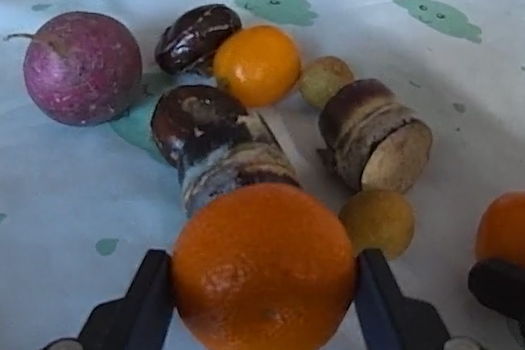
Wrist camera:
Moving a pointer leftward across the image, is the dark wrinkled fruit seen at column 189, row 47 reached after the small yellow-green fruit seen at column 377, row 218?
yes
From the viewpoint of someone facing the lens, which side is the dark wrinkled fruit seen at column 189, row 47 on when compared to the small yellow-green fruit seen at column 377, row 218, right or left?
right
